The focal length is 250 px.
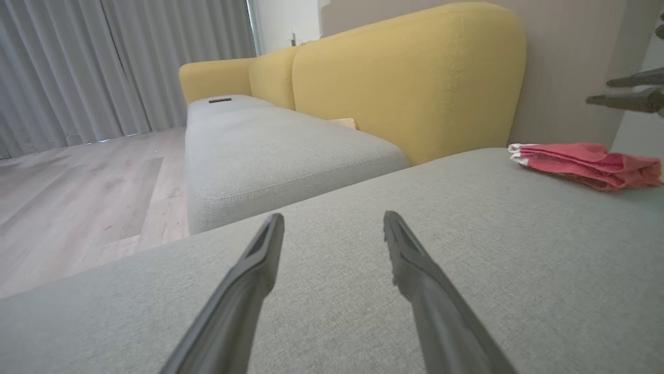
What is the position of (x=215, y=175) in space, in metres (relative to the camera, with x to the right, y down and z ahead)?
(-0.261, -0.051, 0.565)

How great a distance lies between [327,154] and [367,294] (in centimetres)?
47.0

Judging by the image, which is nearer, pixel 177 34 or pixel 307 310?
pixel 307 310

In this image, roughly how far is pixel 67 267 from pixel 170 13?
3.11m

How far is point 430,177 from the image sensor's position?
0.41m

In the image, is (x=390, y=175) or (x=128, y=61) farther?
(x=128, y=61)

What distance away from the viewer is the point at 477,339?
53 mm

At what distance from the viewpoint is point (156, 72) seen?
2.89m

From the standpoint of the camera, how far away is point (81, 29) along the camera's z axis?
95.81 inches

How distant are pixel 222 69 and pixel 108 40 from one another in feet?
4.71

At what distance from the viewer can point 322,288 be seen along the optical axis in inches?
8.21

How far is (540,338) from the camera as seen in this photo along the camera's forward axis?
0.16m

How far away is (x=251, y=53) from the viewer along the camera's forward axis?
3.26 m

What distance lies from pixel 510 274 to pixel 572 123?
26.93 inches

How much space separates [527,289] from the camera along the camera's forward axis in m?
0.20

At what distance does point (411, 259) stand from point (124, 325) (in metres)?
0.24

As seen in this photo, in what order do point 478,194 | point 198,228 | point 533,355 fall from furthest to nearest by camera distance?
point 198,228, point 478,194, point 533,355

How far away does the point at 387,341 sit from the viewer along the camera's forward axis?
166 mm

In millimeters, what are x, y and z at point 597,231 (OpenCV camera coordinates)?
(278, 36, 252)

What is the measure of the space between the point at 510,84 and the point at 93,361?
0.91 meters

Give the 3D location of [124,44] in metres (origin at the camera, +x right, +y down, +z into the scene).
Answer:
(-2.277, -1.680, 2.648)

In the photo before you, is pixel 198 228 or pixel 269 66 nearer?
pixel 198 228

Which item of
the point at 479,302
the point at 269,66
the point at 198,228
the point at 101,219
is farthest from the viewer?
the point at 269,66
